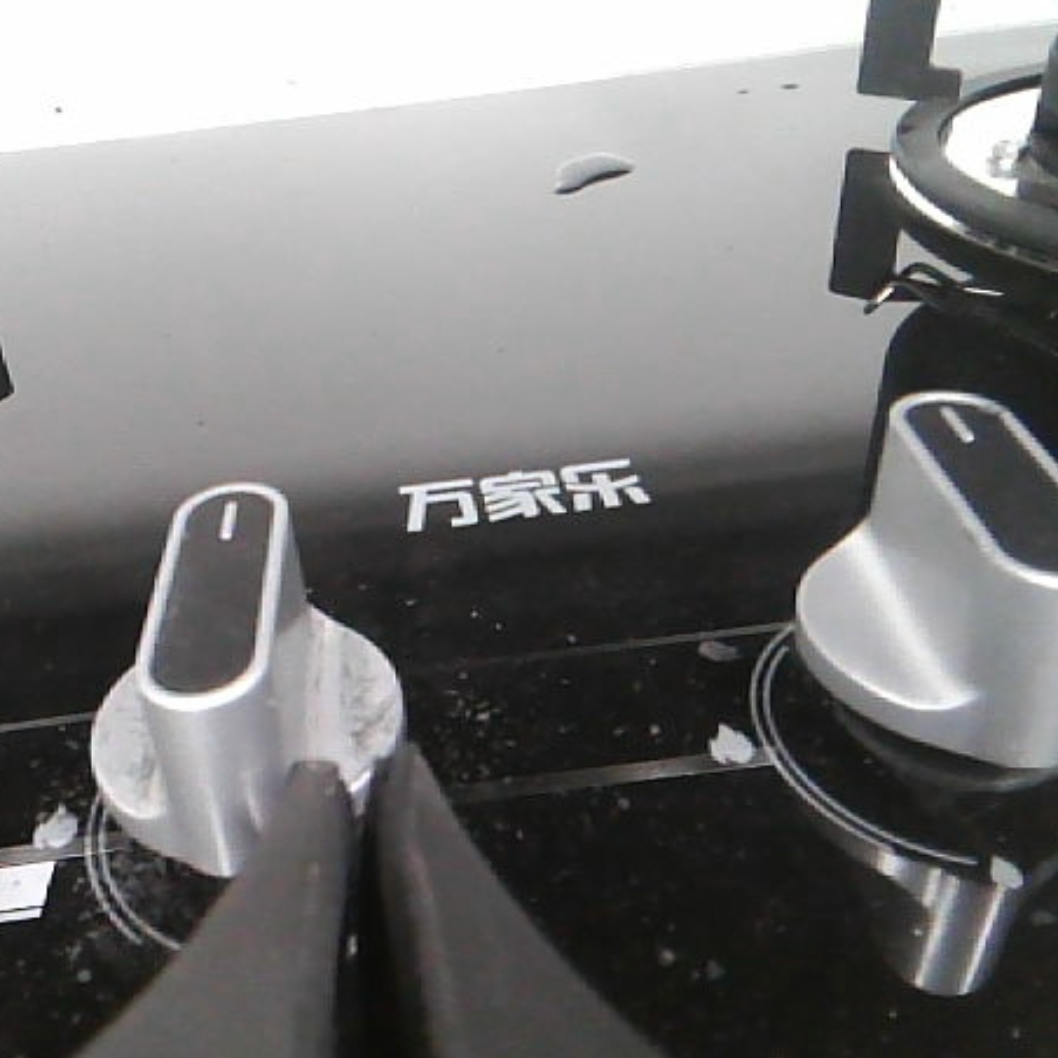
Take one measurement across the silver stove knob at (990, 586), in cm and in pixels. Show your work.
True span ≈ 3.8 cm
Edges: (911, 738), (1055, 465)
Apparent span = √((1055 - 911)² + (738 - 465)²) = 309 px
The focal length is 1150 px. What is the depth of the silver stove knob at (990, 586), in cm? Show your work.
Depth = focal length · true span / apparent span = 1150 · 3.8 / 309 = 14.1 cm
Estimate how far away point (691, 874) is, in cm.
14.8
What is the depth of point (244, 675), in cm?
12.8
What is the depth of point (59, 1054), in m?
0.137
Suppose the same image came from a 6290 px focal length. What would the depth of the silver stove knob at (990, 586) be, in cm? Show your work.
Depth = focal length · true span / apparent span = 6290 · 3.8 / 309 = 77.4 cm
